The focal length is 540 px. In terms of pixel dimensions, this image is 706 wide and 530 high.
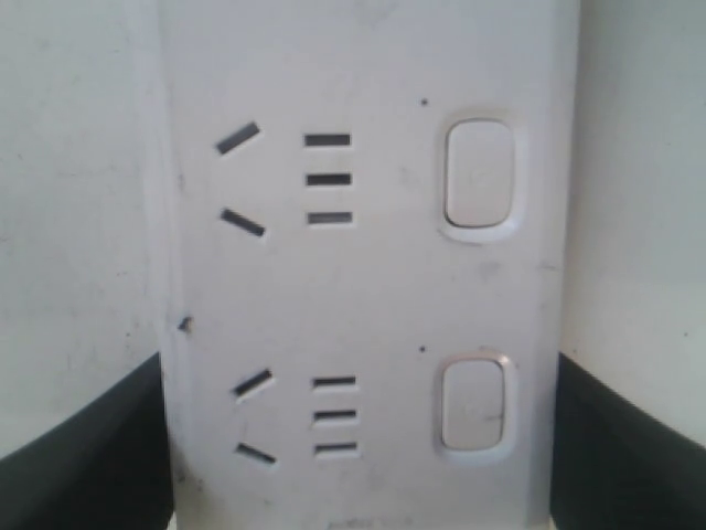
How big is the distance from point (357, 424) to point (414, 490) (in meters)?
0.016

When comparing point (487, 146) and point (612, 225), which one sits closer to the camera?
point (487, 146)

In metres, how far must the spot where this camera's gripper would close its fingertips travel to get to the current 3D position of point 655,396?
0.066

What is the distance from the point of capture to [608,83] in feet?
0.348

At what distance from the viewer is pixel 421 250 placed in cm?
7.6

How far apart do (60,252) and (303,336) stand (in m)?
0.060

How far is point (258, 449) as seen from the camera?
0.265 feet

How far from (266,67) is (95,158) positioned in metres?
0.051

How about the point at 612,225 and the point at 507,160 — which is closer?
the point at 507,160

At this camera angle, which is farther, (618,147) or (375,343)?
(618,147)

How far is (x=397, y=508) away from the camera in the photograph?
0.063 metres

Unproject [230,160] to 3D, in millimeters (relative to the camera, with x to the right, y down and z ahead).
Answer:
(-16, -11, 72)

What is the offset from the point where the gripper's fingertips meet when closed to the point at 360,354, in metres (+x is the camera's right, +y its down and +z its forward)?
(0.000, -0.015, -0.041)

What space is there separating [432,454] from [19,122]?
0.306ft

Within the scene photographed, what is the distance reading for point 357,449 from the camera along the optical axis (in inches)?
3.12

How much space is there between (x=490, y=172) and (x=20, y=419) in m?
0.107

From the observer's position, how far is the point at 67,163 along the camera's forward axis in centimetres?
10.4

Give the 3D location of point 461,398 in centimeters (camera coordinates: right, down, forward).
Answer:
(1.6, 2.3, 8.1)

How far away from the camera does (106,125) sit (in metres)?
0.104

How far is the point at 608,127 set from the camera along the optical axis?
0.108m

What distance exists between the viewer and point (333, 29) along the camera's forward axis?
70 millimetres

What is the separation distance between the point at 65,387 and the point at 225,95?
0.079m

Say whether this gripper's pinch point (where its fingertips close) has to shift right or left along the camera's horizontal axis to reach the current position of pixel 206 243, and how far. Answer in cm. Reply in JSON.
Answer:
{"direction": "left", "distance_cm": 2.1}

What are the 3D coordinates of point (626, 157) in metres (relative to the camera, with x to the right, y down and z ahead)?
(0.055, -0.017, 0.109)
